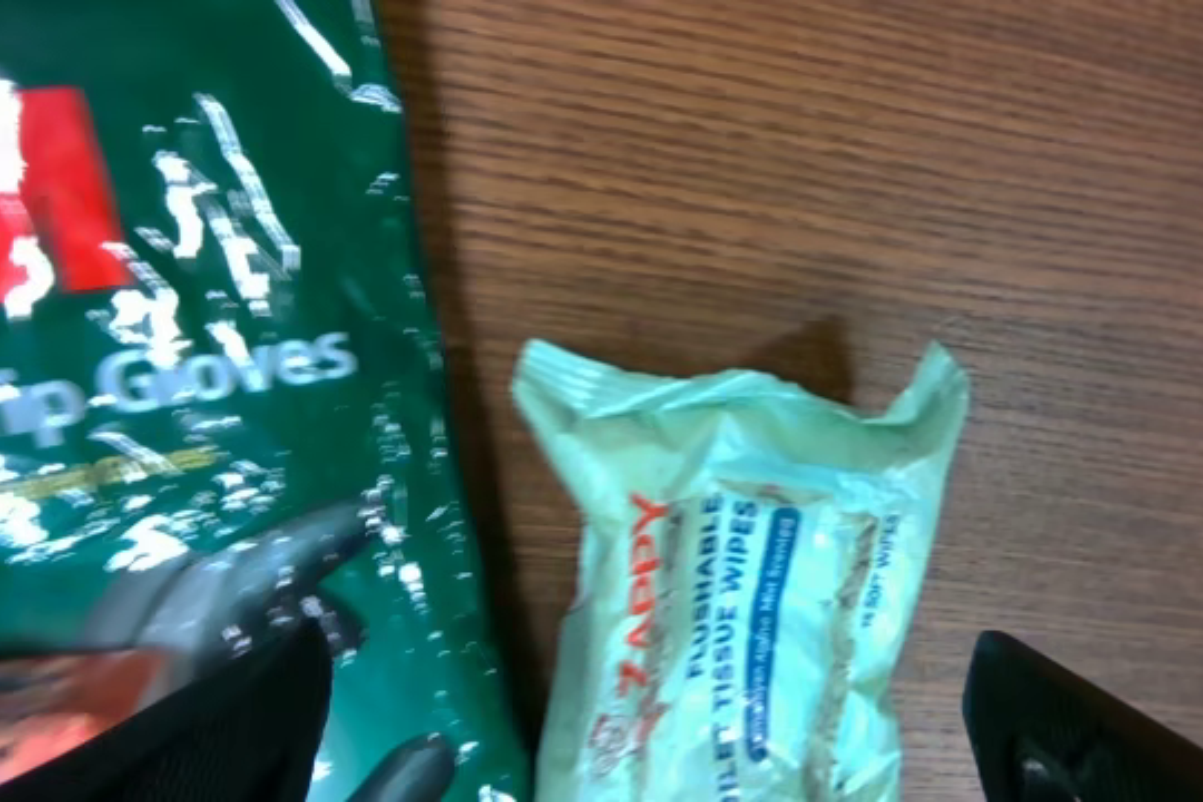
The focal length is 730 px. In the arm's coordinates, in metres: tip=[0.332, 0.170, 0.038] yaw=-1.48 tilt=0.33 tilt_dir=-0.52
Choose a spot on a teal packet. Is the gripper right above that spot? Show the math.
Teal packet: pixel (756, 493)
Where the gripper would land: (618, 587)
Gap right in the picture ≈ 0.023 m
Gap up in the picture ≈ 0.016 m
Picture right, in the arm's axes = (cos(yaw), sin(yaw)) = (cos(-1.48), sin(-1.48)) = (0.091, -0.996)
Picture up, in the arm's axes = (-sin(yaw), cos(yaw)) = (0.996, 0.091)
Move = gap right * picture right + gap up * picture up = 0.023 * (0.091, -0.996) + 0.016 * (0.996, 0.091) = (0.018, -0.021) m
Target = tip + move = (0.332, 0.170) + (0.018, -0.021) = (0.350, 0.149) m
Length of the move = sqrt(0.018^2 + (-0.021)^2) = 0.028 m
Lined up (within 0.02 m)? 0.028 >= 0.02, so no
